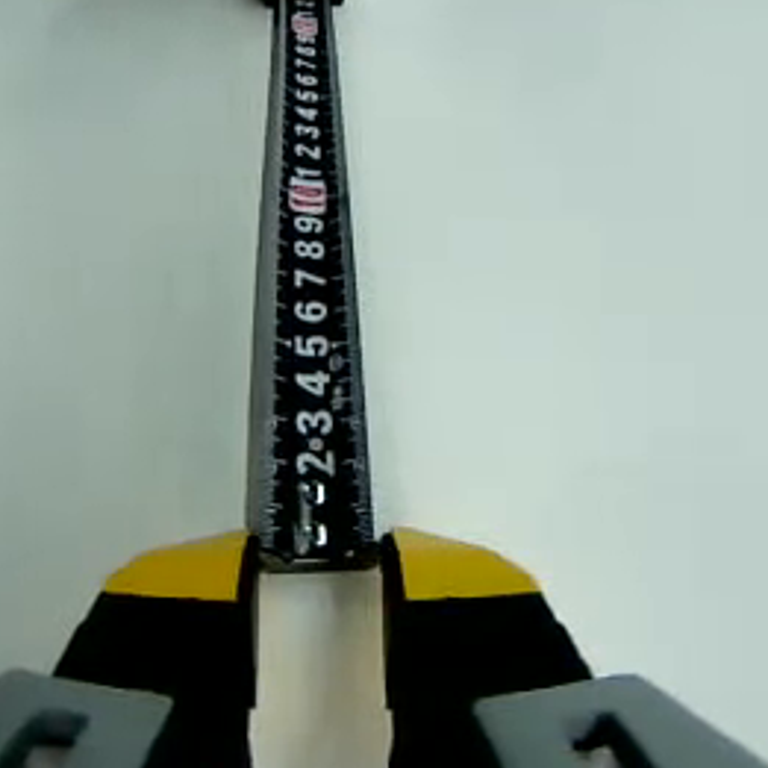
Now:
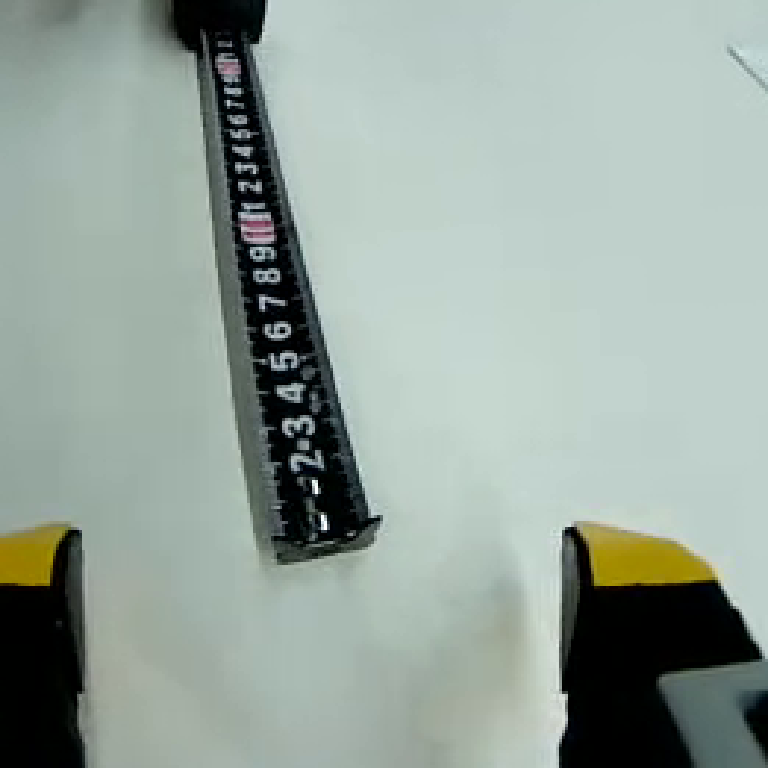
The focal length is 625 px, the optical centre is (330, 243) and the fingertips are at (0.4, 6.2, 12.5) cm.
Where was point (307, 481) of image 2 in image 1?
[312, 486]
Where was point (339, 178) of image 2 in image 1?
[410, 151]
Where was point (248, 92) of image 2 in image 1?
[321, 53]
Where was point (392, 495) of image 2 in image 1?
[409, 512]
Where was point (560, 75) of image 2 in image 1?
[657, 77]
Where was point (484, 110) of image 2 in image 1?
[573, 103]
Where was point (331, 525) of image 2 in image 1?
[329, 540]
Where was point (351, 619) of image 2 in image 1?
[337, 643]
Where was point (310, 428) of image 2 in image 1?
[326, 425]
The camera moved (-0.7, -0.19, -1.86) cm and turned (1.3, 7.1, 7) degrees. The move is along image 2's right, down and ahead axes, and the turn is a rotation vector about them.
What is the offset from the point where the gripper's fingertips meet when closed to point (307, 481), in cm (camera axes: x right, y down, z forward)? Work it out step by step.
Match in image 1: (312, 486)
Lens distortion: small
With the camera's turn undone = (312, 486) rotated by (-1.3, -7.1, -7) degrees = (265, 510)
Parallax in x = 265 - 307 = -42 px
Pixels from centre = 265 - 330 = -65 px
Depth = (focal length · move right - pixels from centre · move ahead) / parallax = (625 · (-0.7) - (-65) · (-1.86)) / (-42) = (-437.5 - 120.9) / (-42) = -558.4 / (-42) = 13.3 cm
Right of the camera ≈ -0.5 cm
Down from the camera ≈ 5.3 cm
Offset = (right, down, depth) - fingertips = (-0.5, 5.3, 13.3) - (0.4, 6.2, 12.5) = (-0.9, -0.9, 0.8) cm
Between the fingers? maybe
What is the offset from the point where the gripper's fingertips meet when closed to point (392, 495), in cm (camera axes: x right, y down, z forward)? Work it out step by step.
Match in image 1: (409, 512)
Lens distortion: too large to triangulate
Depth by eye ≈ 15.6 cm
Right of the camera ≈ 1.7 cm
Down from the camera ≈ 6.7 cm
Offset = (right, down, depth) - fingertips = (1.7, 6.7, 15.6) - (0.4, 6.2, 12.5) = (1.3, 0.5, 3.1) cm
Between the fingers? no
